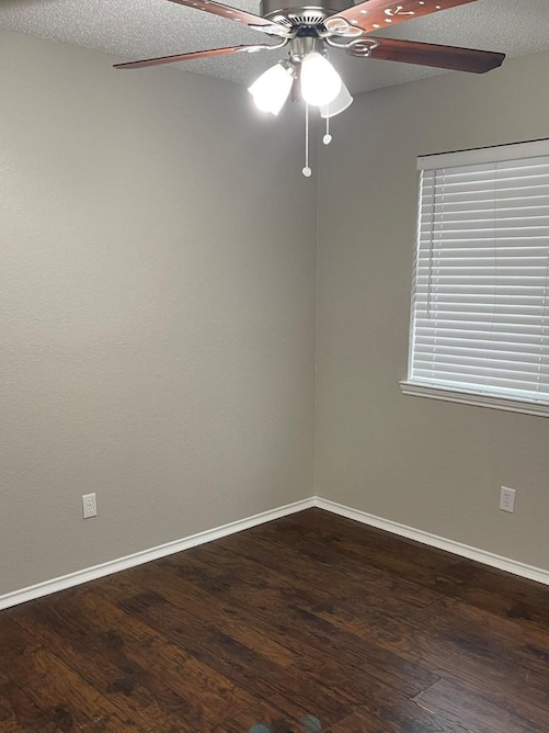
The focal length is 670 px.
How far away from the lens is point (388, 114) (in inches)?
141

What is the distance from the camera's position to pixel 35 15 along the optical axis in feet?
8.45

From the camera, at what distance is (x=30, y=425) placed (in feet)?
9.63

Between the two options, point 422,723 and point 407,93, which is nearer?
point 422,723

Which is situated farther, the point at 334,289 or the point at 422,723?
the point at 334,289

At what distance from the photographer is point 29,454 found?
2.95 meters

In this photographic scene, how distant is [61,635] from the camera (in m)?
2.68

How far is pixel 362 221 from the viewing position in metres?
3.76

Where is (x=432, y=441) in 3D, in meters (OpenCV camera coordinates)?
(0.84, 0.40, 3.53)

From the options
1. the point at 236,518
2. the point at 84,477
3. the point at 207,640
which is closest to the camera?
the point at 207,640

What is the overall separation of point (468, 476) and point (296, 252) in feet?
5.17

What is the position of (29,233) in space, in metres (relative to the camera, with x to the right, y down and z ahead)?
(-1.03, -0.55, 2.87)

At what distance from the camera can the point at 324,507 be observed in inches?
163

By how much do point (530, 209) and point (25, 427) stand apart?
96.3 inches

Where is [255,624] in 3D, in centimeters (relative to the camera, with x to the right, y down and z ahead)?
(-8, 109, 277)

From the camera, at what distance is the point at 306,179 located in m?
3.92

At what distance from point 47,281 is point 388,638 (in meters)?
2.07

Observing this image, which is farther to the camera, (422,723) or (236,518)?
(236,518)

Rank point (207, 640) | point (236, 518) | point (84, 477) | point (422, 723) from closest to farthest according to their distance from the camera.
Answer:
point (422, 723) < point (207, 640) < point (84, 477) < point (236, 518)

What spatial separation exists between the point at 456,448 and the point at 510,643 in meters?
1.06

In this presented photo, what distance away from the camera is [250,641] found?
265 cm

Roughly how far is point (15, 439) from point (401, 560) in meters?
1.95

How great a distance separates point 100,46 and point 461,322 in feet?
6.76
